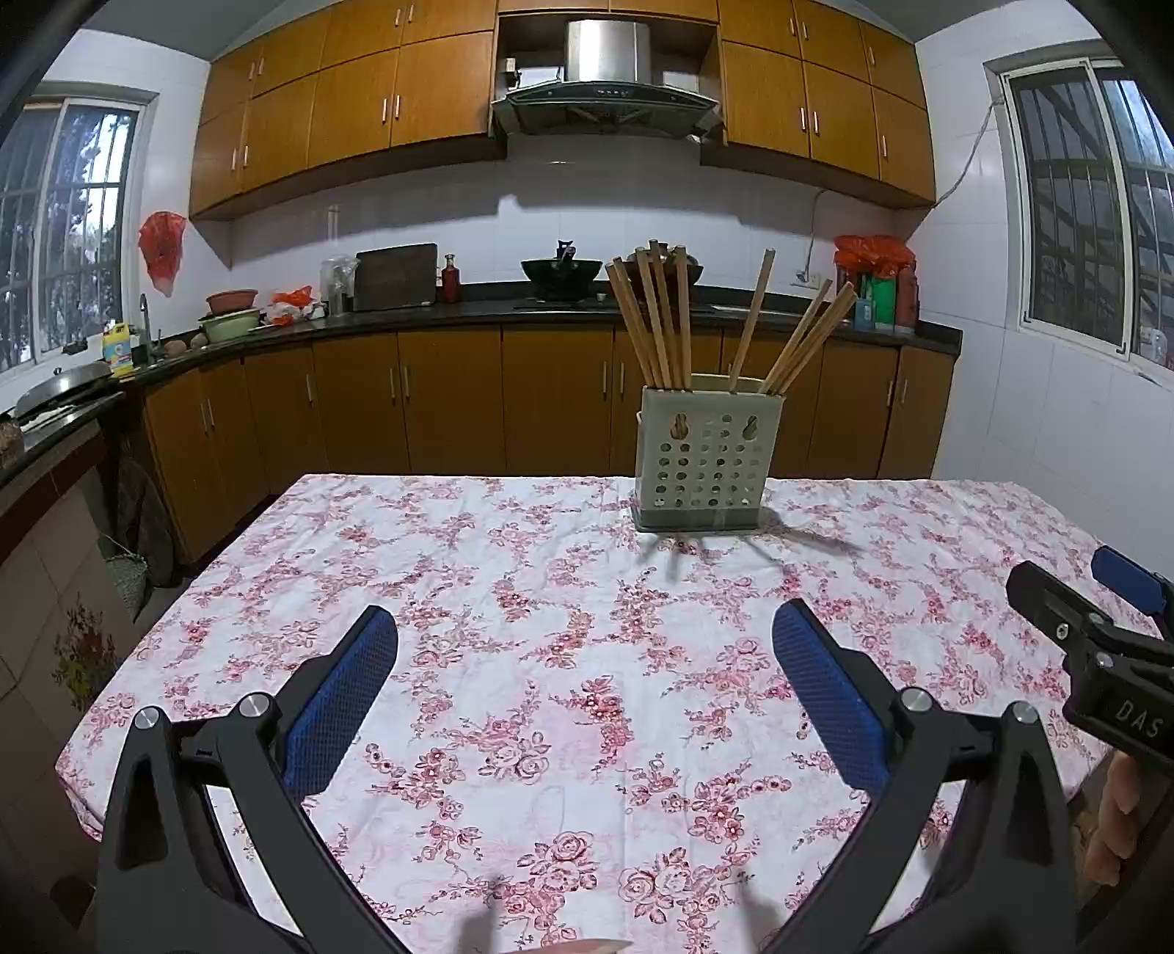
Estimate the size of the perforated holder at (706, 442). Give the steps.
Actual size ≈ 15.7 cm
Edges: (704, 529), (712, 375)
Size in the image = √((712 - 704)² + (529 - 375)²) = 154 px
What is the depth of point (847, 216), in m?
1.759
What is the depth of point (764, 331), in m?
1.473
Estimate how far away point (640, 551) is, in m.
0.414
